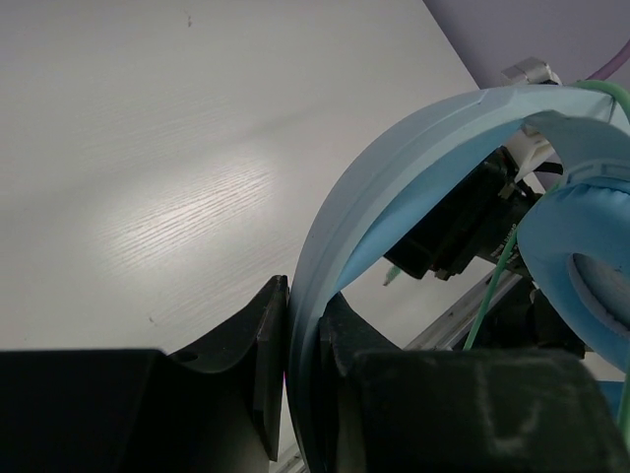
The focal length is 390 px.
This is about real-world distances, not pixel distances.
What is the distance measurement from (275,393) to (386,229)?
0.191 feet

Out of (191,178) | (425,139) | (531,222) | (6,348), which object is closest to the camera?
(425,139)

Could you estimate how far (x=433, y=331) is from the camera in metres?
0.513

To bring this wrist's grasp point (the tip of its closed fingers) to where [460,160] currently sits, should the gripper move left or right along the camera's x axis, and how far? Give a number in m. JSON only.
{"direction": "right", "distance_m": 0.052}

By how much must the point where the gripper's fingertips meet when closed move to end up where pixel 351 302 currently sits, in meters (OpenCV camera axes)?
(0.048, 0.058, 0.330)

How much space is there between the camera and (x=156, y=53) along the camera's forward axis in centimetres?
46.7

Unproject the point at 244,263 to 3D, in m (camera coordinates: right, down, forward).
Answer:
(-0.083, 0.025, 0.440)

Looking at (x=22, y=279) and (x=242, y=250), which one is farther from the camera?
(x=242, y=250)

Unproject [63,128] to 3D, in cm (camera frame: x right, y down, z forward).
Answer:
(-26.7, -11.9, 40.0)

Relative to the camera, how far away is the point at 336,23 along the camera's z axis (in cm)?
60.6

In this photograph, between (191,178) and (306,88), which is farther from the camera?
(306,88)

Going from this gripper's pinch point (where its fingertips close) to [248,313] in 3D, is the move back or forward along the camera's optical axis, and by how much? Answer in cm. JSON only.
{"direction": "back", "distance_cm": 4.6}

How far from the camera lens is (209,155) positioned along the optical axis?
458 mm

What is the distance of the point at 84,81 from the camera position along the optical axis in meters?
0.422

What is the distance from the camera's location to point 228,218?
44.7 cm

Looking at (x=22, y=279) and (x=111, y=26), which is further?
(x=111, y=26)

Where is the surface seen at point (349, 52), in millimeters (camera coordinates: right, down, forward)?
(50, -296, 599)

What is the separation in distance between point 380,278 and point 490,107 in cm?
40.8

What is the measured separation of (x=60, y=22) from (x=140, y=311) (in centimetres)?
34.0

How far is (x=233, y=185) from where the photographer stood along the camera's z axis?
1.510 ft

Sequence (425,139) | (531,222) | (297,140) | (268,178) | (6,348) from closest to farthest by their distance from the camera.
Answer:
(425,139) → (531,222) → (6,348) → (268,178) → (297,140)

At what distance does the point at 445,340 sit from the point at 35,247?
478 millimetres

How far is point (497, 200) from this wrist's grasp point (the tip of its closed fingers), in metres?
0.175

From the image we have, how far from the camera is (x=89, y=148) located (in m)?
0.406

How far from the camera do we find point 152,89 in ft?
1.484

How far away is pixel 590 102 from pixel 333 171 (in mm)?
410

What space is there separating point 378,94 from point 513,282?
0.357m
